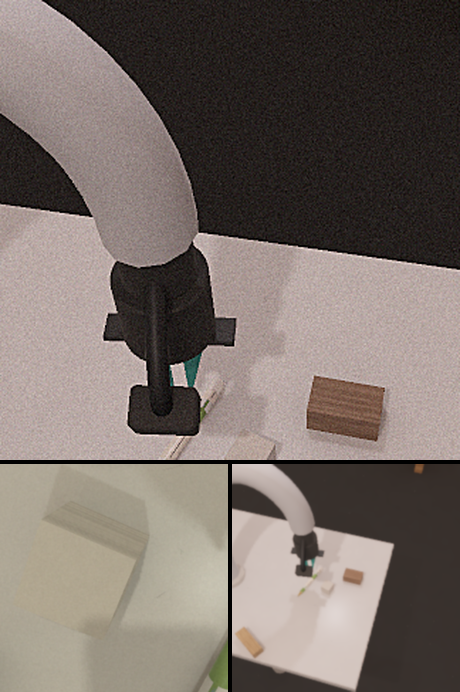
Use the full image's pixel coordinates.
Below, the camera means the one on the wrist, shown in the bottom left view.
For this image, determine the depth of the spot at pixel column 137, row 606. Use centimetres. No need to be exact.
18
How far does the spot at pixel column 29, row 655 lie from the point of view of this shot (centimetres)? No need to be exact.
20
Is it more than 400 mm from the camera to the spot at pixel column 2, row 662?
No.
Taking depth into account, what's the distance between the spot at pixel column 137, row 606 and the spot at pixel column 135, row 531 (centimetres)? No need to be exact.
3
